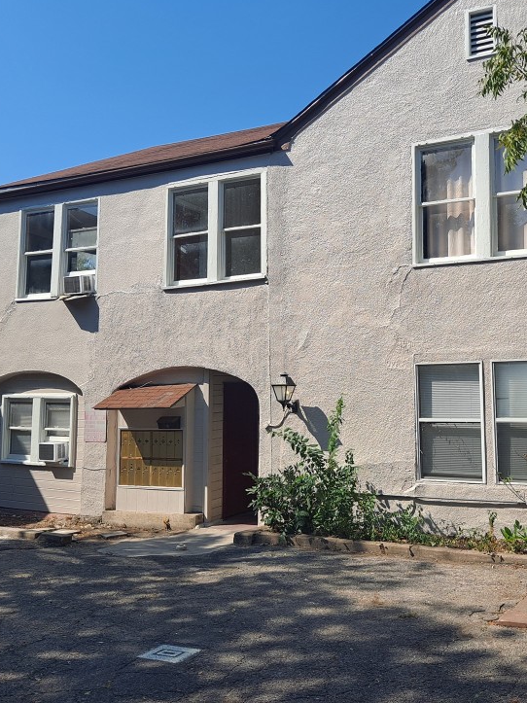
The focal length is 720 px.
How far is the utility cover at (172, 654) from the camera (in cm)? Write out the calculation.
Edge pixels: (138, 657), (199, 649)
Real size ≈ 41.1 cm
Size in the image = sqrt((199 - 138)^2 + (657 - 649)^2) = 62 px
Distance from the camera = focal length * real size / size in the image = 720 * 41.1 / 62 = 477.3 cm
